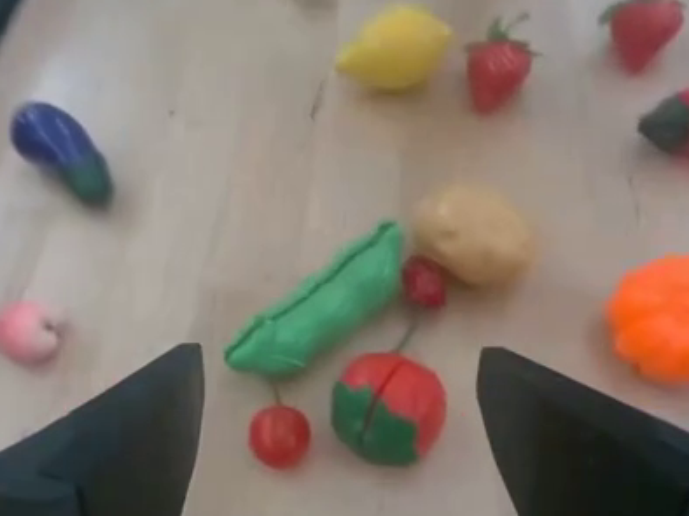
Up or down from the gripper's aim in the wrist cam: how far to the lemon?
A: 6.8 centimeters down
B: 6.8 centimeters up
B

Is the lemon beyond where the jaws end up after a 30 centimeters advance along their pointing direction?
A: Yes
B: No
B

What translation, sideways and vertical only, points the jaws at the red strawberry at (499,56)?
A: 10.1 centimeters left, 6.7 centimeters up
B: 10.1 centimeters right, 6.7 centimeters down
C: 10.1 centimeters left, 6.7 centimeters down
D: 10.1 centimeters right, 6.7 centimeters up
D

Is the purple eggplant less than 33 centimeters from where the fingers end?
A: Yes
B: No
A

Please estimate how far the red strawberry at (499,56) lies ahead of the gripper tips along its pointing axis.
A: 31.5 centimeters
B: 22.3 centimeters
B

In a straight line, how far is the green pea pod from the fingertips?
A: 13.7 centimeters
B: 29.2 centimeters
A

In image terms, is the lemon left of the end effector?
A: No
B: Yes
A

